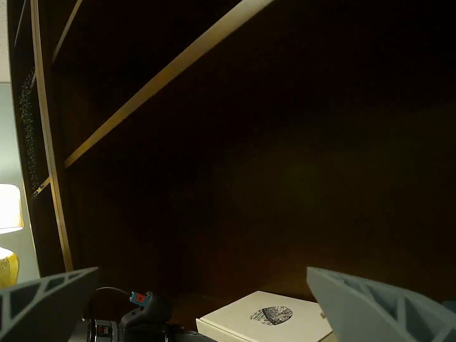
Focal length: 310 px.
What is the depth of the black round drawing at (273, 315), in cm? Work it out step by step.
Actual size ≈ 7.1 cm
Edge pixels: (250, 317), (292, 314)
Apparent size = sqrt((292 - 250)^2 + (317 - 314)^2) = 42 px
Distance = focal length * actual size / apparent size = 310 * 7.1 / 42 = 52.4 cm
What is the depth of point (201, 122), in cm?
54.5
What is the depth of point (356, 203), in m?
0.46
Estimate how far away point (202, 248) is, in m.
0.79
